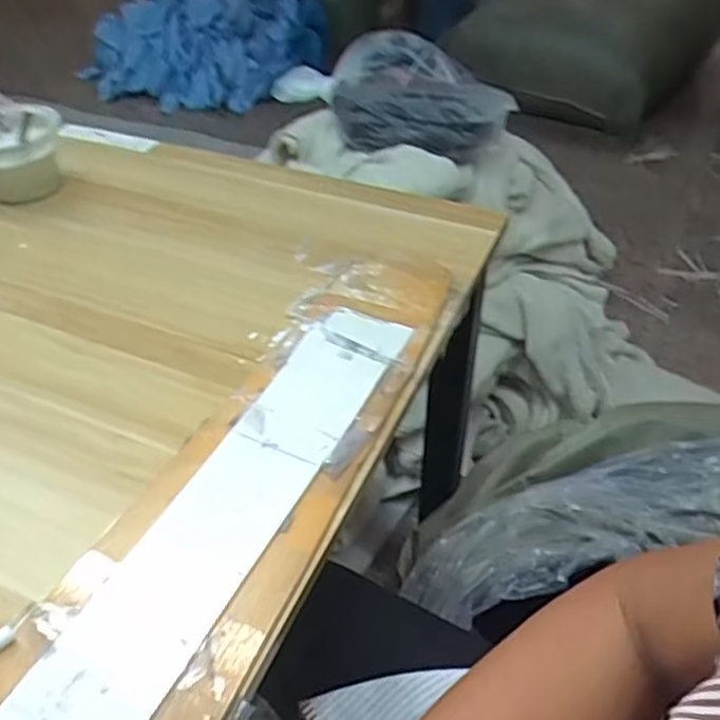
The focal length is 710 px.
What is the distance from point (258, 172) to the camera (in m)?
0.795

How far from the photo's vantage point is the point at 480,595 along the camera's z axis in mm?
804

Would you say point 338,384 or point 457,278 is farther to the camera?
point 457,278

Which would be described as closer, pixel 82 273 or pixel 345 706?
pixel 345 706

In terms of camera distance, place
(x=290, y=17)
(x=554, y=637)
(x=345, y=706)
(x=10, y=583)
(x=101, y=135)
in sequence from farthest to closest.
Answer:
(x=290, y=17)
(x=101, y=135)
(x=345, y=706)
(x=10, y=583)
(x=554, y=637)

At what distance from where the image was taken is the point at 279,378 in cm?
56.0

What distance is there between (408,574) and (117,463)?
20.08 inches

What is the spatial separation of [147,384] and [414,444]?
0.696 m

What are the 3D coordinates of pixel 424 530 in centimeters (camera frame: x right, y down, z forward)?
(9.1, 23.8, 98.7)

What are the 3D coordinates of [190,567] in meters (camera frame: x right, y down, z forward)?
(-0.107, 0.131, 0.447)

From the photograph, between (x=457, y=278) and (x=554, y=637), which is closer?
(x=554, y=637)

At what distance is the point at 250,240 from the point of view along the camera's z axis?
71.7cm

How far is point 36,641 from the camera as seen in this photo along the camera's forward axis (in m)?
0.412

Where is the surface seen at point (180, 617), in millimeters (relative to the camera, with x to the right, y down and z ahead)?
(-108, 154, 423)

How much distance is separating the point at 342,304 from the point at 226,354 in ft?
0.373

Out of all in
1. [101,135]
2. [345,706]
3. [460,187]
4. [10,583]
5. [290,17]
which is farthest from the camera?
[290,17]

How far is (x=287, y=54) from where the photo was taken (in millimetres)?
2290

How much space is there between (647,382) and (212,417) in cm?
115.9

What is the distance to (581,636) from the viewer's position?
0.340m

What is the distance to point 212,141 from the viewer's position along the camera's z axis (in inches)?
84.41

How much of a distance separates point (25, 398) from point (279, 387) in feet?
0.670

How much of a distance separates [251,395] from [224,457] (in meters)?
0.062

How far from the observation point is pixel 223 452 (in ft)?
1.681
